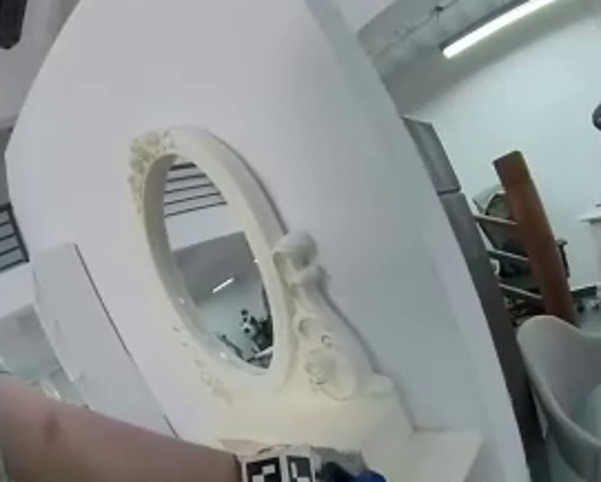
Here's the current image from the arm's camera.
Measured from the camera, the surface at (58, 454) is 24.8 cm away.
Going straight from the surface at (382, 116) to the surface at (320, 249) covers 24.6 cm.
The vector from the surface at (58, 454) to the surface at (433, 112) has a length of 354.2 cm.
